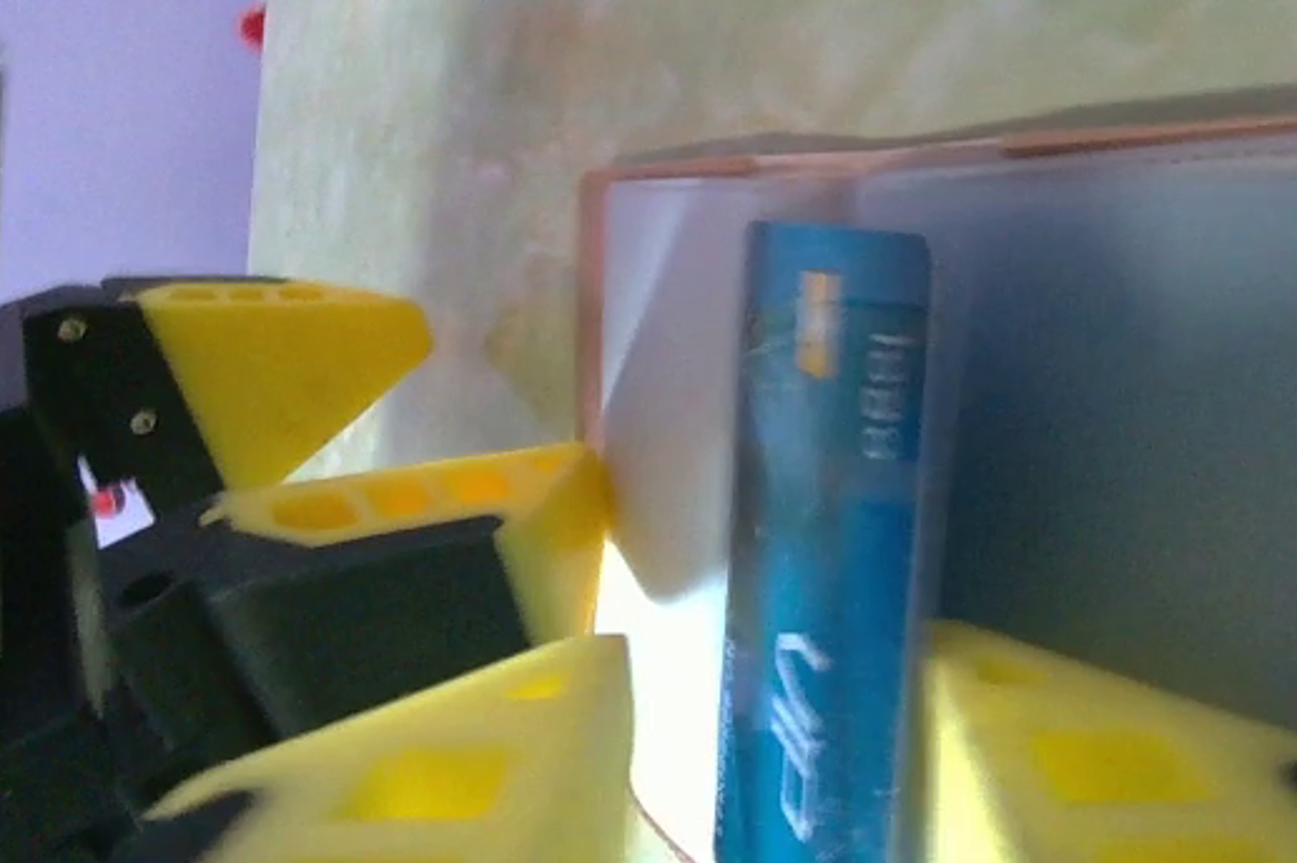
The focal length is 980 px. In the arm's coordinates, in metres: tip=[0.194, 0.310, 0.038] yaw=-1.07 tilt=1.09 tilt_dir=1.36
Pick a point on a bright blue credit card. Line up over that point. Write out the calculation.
Bright blue credit card: at (826, 595)
Going straight down, the gripper lands at: (770, 672)
Gap right in the picture ≈ 0.009 m
Gap up in the picture ≈ 0.008 m
Picture right, in the arm's axes = (cos(yaw), sin(yaw)) = (cos(-1.07), sin(-1.07)) = (0.480, -0.877)
Picture up, in the arm's axes = (-sin(yaw), cos(yaw)) = (0.877, 0.480)
Move = gap right · picture right + gap up · picture up = 0.009 · (0.480, -0.877) + 0.008 · (0.877, 0.480) = (0.011, -0.004) m
Target = tip + move = (0.194, 0.310) + (0.011, -0.004) = (0.205, 0.306) m
Distance to move = √(0.011² + (-0.004)²) = 0.012 m
Lined up already (within 0.02 m)? 0.012 < 0.02, so yes
